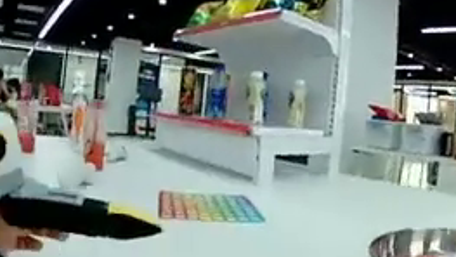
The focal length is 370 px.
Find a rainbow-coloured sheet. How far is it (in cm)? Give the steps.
Pixel: (174, 204)
Edge pixels: (160, 205), (258, 210)
Size in the image = sqrt((258 - 160)**2 + (210 - 205)**2) = 98 px
Physical size ~ 21.0 cm
Distance = focal length * physical size / size in the image = 370 * 21.0 / 98 = 79.3 cm
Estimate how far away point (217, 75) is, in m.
1.329
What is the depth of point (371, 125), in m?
2.953
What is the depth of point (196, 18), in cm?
155.8
